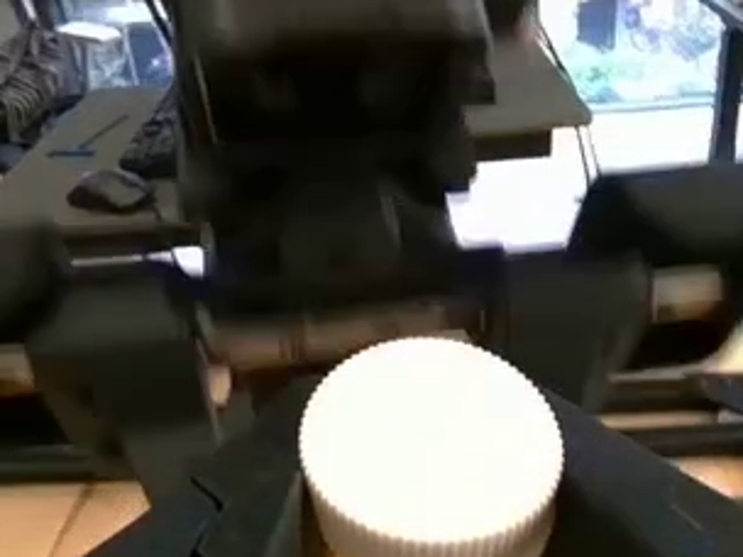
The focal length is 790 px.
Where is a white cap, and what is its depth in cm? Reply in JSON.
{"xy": [428, 426], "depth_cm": 8.1}
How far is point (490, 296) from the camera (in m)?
0.151
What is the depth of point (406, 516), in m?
0.074
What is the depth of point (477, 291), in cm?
15.3
